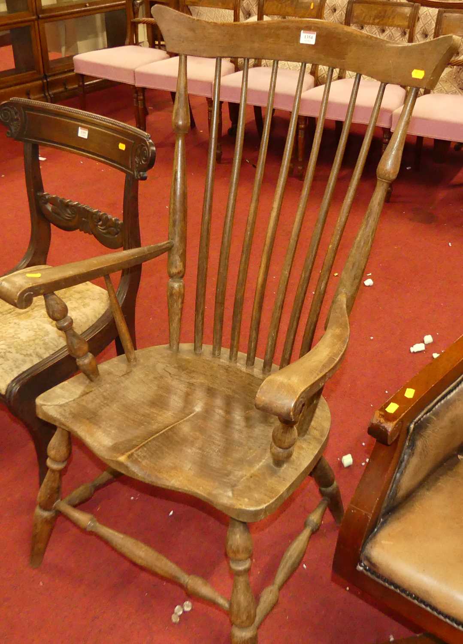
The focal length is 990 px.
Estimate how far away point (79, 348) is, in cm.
190.5
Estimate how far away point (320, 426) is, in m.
1.86
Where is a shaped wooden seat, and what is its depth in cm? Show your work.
Location: (186, 427)
Endpoints: (42, 394), (313, 466)
Size in pixels = √((313 - 42)² + (466 - 394)²) = 280 px
Physical size ≈ 52.5 cm
Distance from the camera = focal length × physical size / size in pixels = 990 × 52.5 / 280 = 185.6 cm
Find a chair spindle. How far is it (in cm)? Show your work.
Location: (274, 225)
Endpoints: (249, 364), (303, 62)
Size in pixels = √((303 - 249)² + (364 - 62)²) = 307 px
Physical size ≈ 60.4 cm
Distance from the camera = focal length × physical size / size in pixels = 990 × 60.4 / 307 = 194.8 cm
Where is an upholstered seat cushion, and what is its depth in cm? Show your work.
Location: (361, 101)
Endpoints: (301, 100), (403, 100)
Size in pixels = 403 - 301 = 102 px
Physical size ≈ 37.7 cm
Distance from the camera = focal length × physical size / size in pixels = 990 × 37.7 / 102 = 365.9 cm
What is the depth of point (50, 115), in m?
2.19
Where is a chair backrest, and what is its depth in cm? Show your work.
Location: (303, 53)
Endpoints: (231, 359), (326, 22)
Size in pixels = √((326 - 231)² + (359 - 22)²) = 350 px
Physical size ≈ 67.6 cm
Distance from the camera = focal length × physical size / size in pixels = 990 × 67.6 / 350 = 191.2 cm
